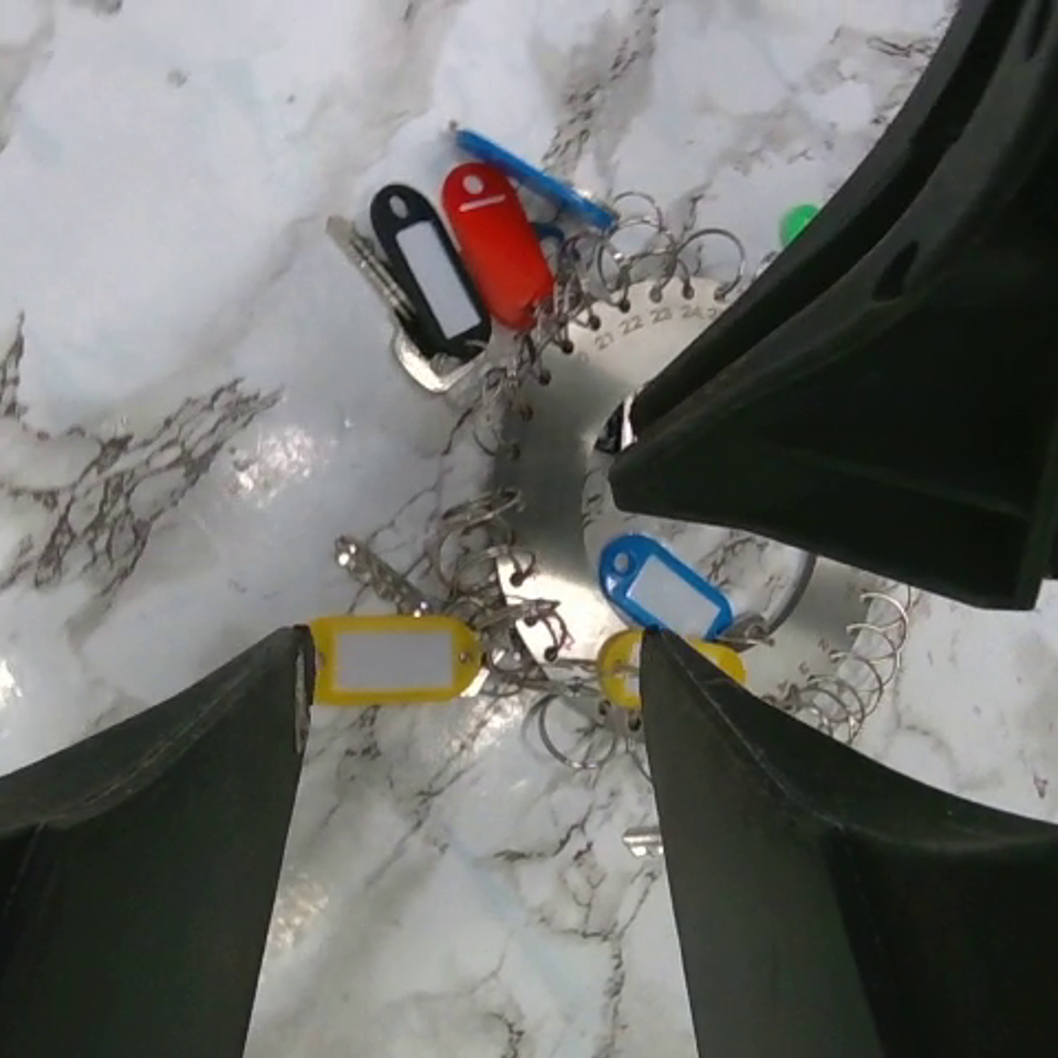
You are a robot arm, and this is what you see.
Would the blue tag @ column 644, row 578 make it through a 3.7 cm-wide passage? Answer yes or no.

Yes.

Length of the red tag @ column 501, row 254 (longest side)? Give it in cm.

Roughly 4.6 cm.

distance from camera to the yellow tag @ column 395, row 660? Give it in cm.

Roughly 21.9 cm.

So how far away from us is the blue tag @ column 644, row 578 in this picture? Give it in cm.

Roughly 25.2 cm.

